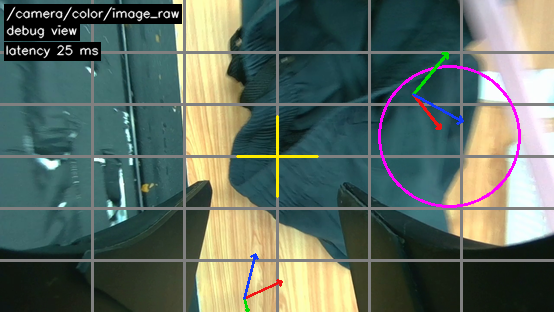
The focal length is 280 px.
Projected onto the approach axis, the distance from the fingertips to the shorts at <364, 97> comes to 7.1 cm.
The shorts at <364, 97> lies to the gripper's right.
